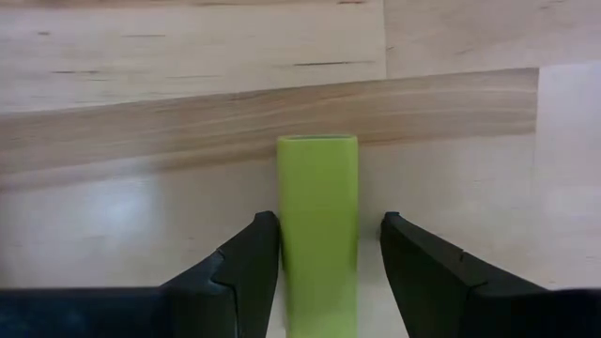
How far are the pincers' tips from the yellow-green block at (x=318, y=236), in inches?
~0.7 inches
